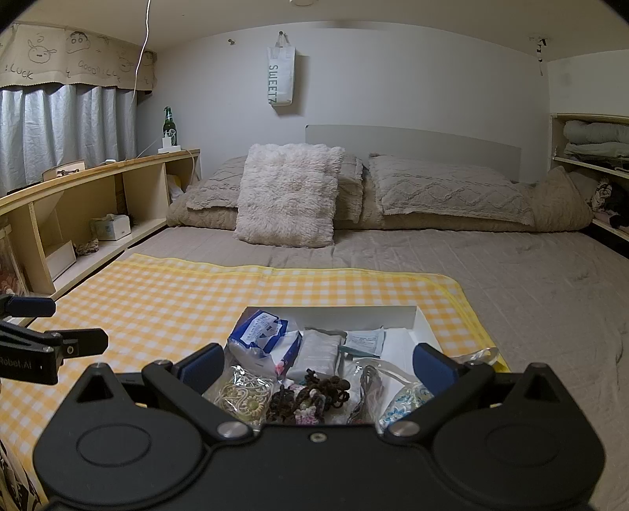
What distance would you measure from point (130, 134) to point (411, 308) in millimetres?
1519

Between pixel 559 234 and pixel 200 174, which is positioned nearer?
pixel 559 234

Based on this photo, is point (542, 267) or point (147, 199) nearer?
point (542, 267)

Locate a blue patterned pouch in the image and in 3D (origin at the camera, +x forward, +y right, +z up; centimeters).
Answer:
(407,398), at (33.0, 10.7, -15.5)

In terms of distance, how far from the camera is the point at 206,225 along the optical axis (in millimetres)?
1109

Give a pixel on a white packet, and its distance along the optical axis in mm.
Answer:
[319,349], 448 mm

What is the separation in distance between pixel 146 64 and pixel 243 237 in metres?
1.210

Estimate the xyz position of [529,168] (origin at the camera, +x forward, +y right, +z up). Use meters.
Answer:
(1.263, 1.175, 0.591)

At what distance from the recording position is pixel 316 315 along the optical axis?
527 millimetres

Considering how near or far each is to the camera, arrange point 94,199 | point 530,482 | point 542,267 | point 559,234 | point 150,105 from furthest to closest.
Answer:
point 150,105 > point 559,234 > point 94,199 > point 542,267 > point 530,482

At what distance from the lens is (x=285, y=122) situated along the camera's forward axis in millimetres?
1288

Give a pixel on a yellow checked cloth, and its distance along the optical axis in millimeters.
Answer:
(165,298), 629 millimeters

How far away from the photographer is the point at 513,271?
0.738 metres

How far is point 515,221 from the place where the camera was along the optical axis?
1012mm

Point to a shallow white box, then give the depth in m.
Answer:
[397,342], 0.492 m

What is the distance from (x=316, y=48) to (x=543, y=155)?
1.366 m

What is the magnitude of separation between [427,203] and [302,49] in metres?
0.957

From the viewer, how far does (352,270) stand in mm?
764

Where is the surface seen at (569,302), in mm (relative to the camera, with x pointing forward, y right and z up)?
(557, 651, -74)

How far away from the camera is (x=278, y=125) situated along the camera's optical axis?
129.6 cm

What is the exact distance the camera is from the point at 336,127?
1.287 m
